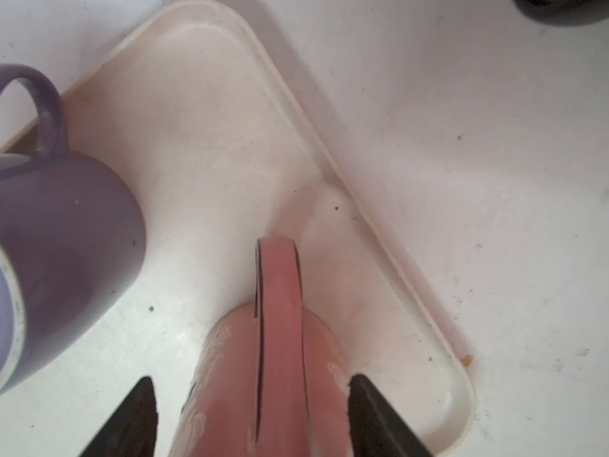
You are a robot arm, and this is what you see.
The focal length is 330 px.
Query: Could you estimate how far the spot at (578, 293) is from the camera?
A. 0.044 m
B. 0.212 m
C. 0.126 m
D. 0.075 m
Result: B.
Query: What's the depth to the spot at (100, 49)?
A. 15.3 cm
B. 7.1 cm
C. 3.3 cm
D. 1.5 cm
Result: A.
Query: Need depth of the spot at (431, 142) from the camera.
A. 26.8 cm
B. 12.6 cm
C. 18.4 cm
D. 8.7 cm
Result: C.
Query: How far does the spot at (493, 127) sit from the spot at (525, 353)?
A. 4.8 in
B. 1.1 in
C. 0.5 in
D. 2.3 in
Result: A.
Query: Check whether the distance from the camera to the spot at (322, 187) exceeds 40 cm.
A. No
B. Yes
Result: A.
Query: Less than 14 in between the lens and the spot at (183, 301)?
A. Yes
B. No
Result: A.
